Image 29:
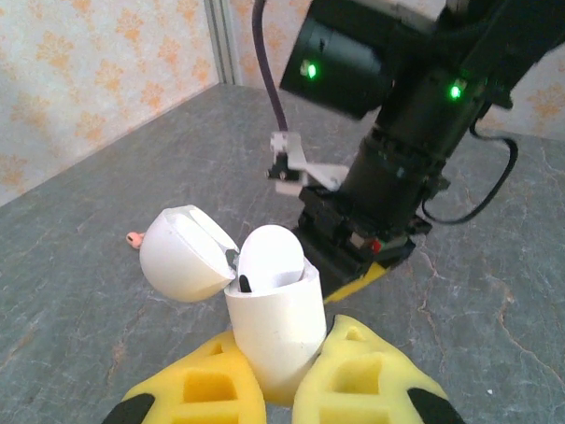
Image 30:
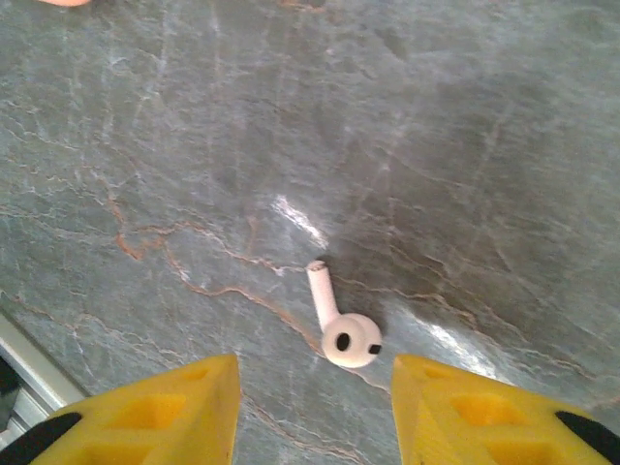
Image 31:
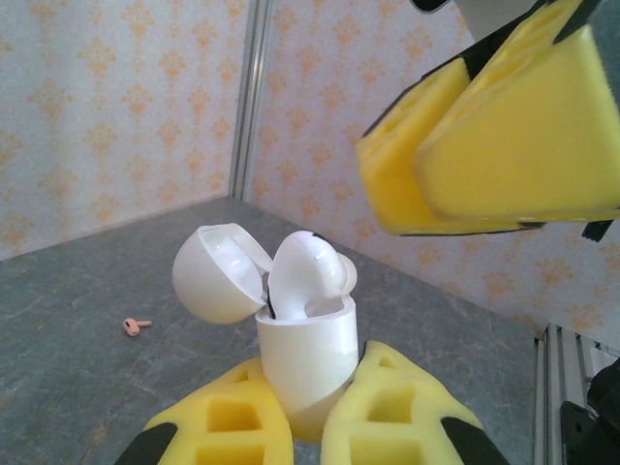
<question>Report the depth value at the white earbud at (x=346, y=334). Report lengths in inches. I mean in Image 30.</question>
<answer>Approximately 4.4 inches.</answer>
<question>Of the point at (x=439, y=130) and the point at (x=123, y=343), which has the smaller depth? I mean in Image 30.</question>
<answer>The point at (x=439, y=130).</answer>
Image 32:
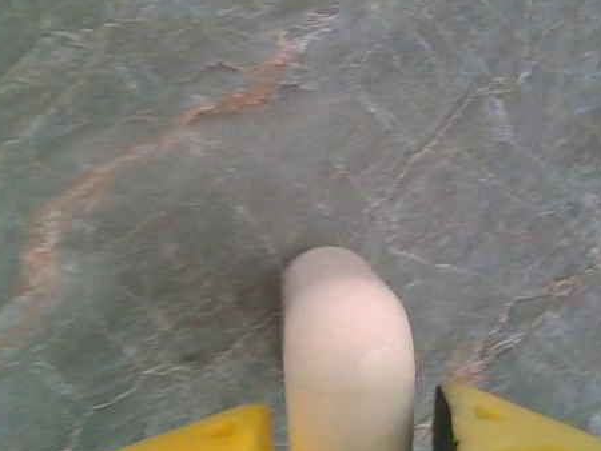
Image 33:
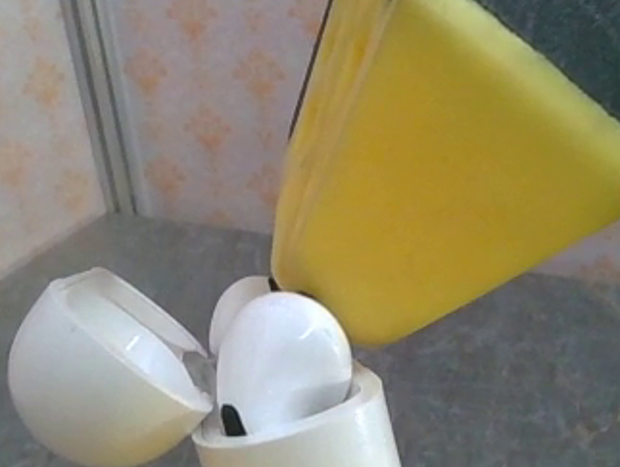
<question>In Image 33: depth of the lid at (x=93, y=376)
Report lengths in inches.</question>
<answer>Approximately 2.7 inches.</answer>
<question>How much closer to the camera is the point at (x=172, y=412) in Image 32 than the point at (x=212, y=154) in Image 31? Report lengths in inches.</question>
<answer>28.8 inches.</answer>
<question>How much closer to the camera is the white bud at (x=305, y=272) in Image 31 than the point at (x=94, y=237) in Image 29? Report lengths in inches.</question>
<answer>14.6 inches.</answer>
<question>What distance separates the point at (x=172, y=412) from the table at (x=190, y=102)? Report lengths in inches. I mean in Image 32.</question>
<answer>Approximately 3.0 inches.</answer>
